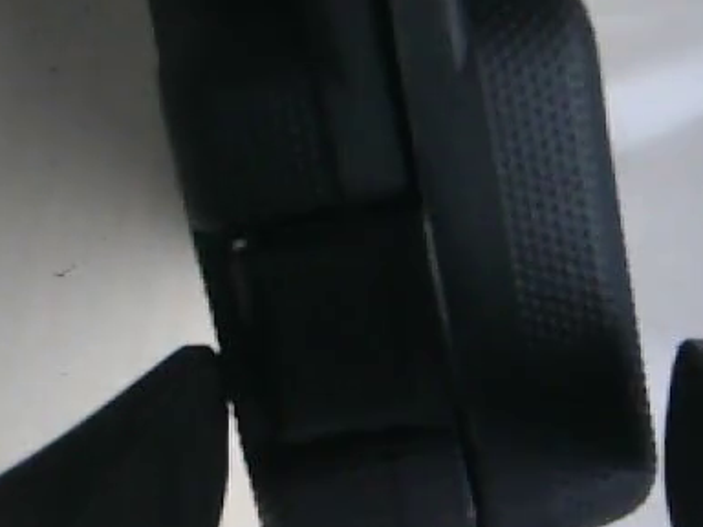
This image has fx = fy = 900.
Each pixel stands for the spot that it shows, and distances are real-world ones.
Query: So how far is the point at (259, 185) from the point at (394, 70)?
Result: 0.8 in
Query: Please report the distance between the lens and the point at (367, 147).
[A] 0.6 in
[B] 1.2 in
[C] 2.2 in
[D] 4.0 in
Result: [D]
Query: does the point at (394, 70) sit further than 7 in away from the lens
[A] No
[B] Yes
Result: [A]
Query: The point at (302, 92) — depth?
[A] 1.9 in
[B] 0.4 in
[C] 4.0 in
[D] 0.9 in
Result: [C]
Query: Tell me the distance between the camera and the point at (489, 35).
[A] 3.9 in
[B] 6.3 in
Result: [A]
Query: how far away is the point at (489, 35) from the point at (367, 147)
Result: 0.7 in
